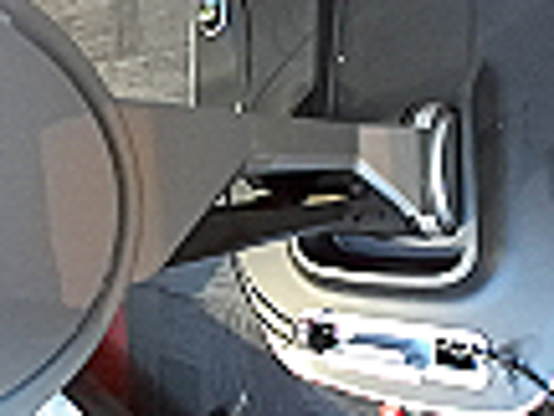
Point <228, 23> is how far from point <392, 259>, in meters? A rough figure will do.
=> 0.40
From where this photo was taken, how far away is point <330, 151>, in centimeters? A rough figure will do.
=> 29
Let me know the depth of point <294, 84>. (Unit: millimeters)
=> 569
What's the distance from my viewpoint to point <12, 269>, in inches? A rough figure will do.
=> 5
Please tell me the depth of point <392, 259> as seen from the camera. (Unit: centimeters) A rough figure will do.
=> 51
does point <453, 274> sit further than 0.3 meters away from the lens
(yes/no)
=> yes
